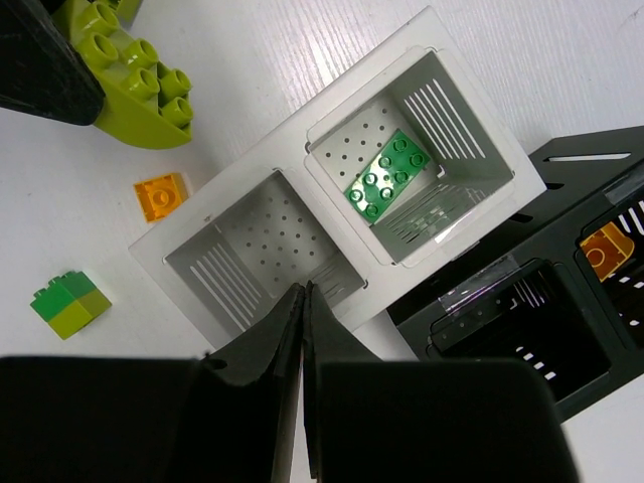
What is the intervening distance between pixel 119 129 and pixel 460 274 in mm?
174

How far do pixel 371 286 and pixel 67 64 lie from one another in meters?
0.154

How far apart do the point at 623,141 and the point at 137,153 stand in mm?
337

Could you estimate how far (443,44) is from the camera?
0.183 meters

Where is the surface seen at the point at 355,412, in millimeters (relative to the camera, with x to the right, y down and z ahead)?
(3, 13, 31)

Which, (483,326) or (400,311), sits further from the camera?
(483,326)

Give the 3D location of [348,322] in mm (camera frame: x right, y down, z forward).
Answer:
(14, 40, 209)

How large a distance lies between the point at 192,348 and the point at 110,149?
0.591 ft

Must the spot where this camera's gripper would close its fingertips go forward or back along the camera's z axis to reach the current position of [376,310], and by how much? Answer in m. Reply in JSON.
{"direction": "forward", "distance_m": 0.059}

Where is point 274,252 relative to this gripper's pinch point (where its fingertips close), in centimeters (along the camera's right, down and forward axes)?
(-3.1, -1.3, 15.8)

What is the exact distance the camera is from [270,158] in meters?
0.191

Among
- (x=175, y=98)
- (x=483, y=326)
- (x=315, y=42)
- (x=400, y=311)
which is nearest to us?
(x=175, y=98)

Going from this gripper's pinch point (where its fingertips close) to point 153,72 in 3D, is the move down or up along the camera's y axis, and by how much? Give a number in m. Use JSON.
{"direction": "up", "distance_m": 0.080}

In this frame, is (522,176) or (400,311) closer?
(522,176)

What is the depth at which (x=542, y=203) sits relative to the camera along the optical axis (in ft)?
0.737

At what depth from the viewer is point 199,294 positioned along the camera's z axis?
20.8cm

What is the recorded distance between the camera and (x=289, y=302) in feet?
0.398

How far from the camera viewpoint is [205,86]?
306 millimetres

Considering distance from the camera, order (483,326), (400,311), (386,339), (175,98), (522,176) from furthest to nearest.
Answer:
(386,339) > (483,326) > (400,311) > (522,176) > (175,98)

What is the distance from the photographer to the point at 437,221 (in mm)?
216

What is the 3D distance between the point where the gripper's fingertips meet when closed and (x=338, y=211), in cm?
6.0

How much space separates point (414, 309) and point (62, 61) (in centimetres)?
18.2

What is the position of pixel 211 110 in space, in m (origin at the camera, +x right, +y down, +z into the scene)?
(-0.087, -0.108, 0.309)

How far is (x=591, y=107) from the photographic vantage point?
316mm

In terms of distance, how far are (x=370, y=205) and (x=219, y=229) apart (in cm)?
11.6

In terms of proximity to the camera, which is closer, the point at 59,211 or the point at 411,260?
the point at 411,260

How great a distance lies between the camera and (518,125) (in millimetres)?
317
